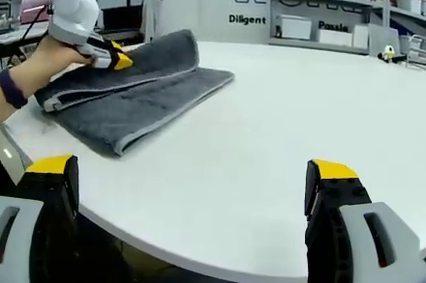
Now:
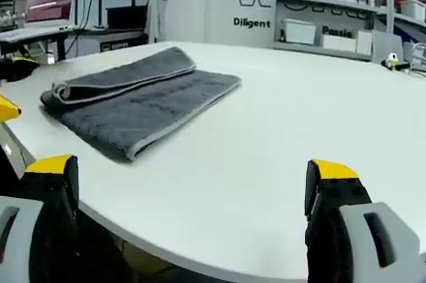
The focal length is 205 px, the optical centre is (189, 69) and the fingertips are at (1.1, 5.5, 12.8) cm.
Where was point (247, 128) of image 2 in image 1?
[239, 122]
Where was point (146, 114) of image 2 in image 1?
[136, 109]
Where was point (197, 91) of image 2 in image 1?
[189, 86]
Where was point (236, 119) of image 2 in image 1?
[228, 113]
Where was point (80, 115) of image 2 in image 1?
[72, 112]
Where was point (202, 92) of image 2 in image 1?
[194, 87]
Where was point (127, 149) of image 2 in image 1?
[115, 144]
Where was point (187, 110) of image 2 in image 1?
[178, 105]
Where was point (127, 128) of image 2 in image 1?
[115, 124]
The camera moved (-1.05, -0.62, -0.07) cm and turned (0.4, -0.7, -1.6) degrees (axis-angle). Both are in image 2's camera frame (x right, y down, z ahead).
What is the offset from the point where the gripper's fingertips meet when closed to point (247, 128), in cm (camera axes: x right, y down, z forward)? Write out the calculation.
Match in image 1: (239, 122)
Lens distortion: small
Corrected for the turn = (239, 122) rotated by (-0.4, 0.7, 1.6) degrees = (240, 125)
Shift in x = 240 - 247 = -7 px, too small to triangulate
Depth ≈ 26.1 cm
Right of the camera ≈ 7.9 cm
Down from the camera ≈ 8.1 cm
Offset = (right, down, depth) - fingertips = (7.9, 8.1, 26.1) - (1.1, 5.5, 12.8) = (6.8, 2.6, 13.3) cm
Between the fingers? no
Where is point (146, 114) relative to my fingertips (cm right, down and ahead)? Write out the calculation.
Match in image 1: (136, 109)
Lens distortion: small
Corrected for the turn = (136, 109) rotated by (-0.4, 0.7, 1.6) degrees = (137, 109)
Shift in x = 137 - 146 = -9 px, too small to triangulate
Depth ≈ 27.1 cm
Right of the camera ≈ -5.8 cm
Down from the camera ≈ 6.2 cm
Offset = (right, down, depth) - fingertips = (-5.8, 6.2, 27.1) - (1.1, 5.5, 12.8) = (-6.9, 0.7, 14.3) cm
Between the fingers? no
